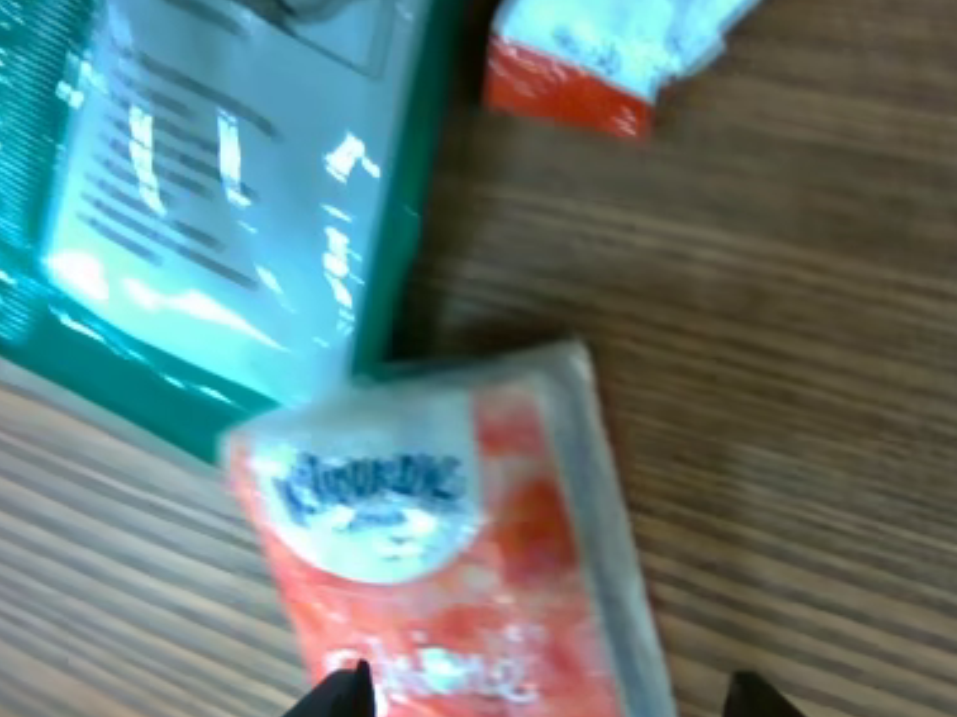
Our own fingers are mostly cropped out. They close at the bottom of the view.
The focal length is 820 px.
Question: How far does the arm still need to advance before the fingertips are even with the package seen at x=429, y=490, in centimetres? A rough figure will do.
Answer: Approximately 2 cm.

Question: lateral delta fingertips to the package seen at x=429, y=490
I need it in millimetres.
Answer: 15 mm left or so.

